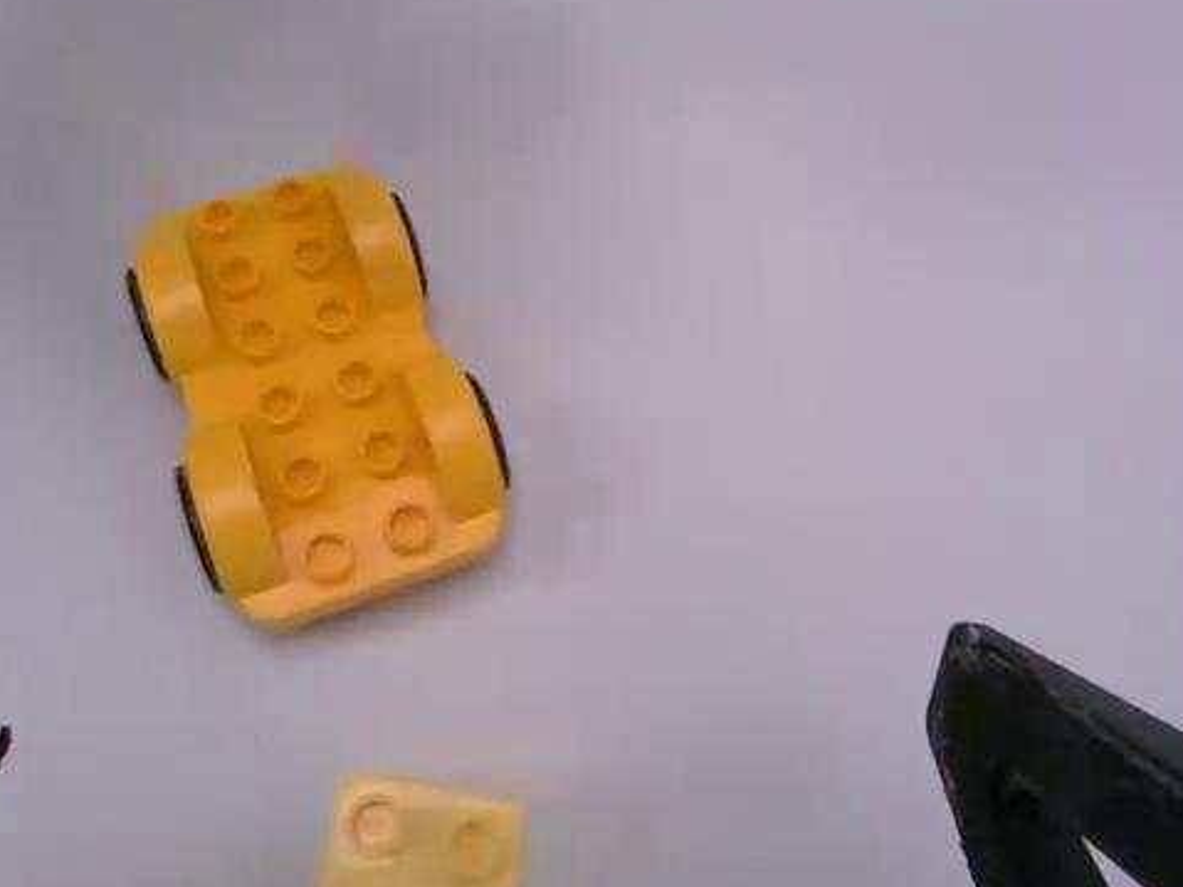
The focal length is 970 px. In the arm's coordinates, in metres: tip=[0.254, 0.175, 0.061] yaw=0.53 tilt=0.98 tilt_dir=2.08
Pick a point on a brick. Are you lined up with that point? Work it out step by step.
Brick: pixel (423, 851)
Spot straight below the gripper: (449, 783)
Offset right in the image ≈ -0.004 m
Offset up in the image ≈ -0.011 m
Image right, in the arm's axes = (cos(yaw), sin(yaw)) = (cos(0.53), sin(0.53)) = (0.863, 0.506)
Image up, in the arm's axes = (-sin(yaw), cos(yaw)) = (-0.506, 0.863)
Move = offset right × image right + offset up × image up = -0.004 × (0.863, 0.506) + (-0.011) × (-0.506, 0.863) = (0.002, -0.012) m
New position = tip + move = (0.254, 0.175) + (0.002, -0.012) = (0.256, 0.163) m
Length of the move = √(0.002² + (-0.012)²) = 0.012 m
Lined up (within 0.02 m)? 0.012 < 0.02, so yes
